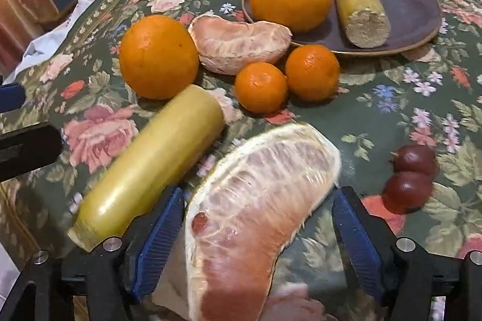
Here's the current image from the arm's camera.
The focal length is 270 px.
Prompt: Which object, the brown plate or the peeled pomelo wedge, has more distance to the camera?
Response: the brown plate

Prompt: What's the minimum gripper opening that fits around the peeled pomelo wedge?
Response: 49 millimeters

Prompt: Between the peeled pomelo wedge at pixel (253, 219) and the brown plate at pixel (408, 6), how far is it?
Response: 240 millimeters

